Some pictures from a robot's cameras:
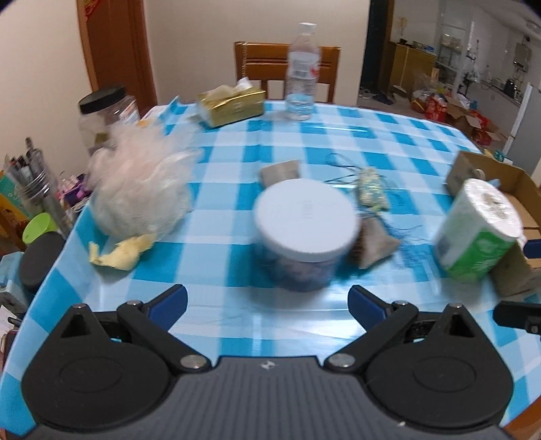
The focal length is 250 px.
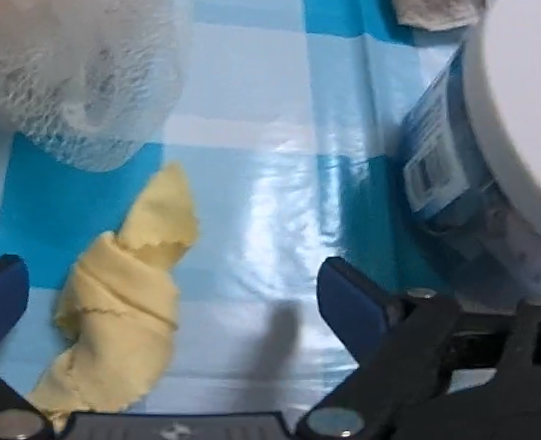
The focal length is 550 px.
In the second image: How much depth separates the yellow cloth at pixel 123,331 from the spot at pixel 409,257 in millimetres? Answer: 58 mm more distance.
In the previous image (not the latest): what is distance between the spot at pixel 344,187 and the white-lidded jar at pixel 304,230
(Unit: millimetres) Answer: approx 181 mm
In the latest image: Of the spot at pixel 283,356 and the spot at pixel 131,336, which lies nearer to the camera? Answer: The spot at pixel 131,336.
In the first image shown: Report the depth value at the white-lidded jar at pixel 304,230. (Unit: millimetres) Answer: That's 215 mm.
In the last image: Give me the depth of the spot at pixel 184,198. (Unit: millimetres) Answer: The depth is 149 mm.
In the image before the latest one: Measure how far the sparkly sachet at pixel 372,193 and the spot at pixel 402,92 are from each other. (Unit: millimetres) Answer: It comes to 3699 mm.
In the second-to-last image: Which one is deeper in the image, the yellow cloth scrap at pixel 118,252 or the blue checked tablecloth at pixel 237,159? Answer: It would be the blue checked tablecloth.
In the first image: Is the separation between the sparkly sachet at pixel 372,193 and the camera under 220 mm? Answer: no
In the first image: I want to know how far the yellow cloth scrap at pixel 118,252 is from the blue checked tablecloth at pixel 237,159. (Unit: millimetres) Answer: 243 mm
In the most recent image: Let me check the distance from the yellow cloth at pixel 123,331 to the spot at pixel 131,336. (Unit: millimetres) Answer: The distance is about 2 mm.
